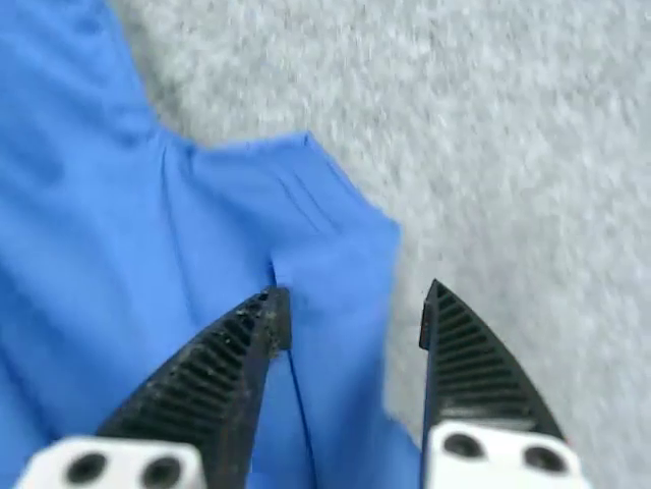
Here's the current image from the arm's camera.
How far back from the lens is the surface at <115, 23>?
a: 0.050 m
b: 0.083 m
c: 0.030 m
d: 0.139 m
d: 0.139 m
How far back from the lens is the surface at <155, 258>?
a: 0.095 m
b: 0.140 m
b: 0.140 m
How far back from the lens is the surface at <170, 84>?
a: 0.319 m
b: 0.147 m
b: 0.147 m
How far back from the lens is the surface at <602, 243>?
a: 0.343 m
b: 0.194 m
b: 0.194 m
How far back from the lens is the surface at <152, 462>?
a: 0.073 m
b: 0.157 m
a: 0.073 m
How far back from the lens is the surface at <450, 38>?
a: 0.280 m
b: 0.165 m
b: 0.165 m
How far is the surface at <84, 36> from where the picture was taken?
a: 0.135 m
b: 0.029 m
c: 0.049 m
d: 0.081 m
a: 0.135 m
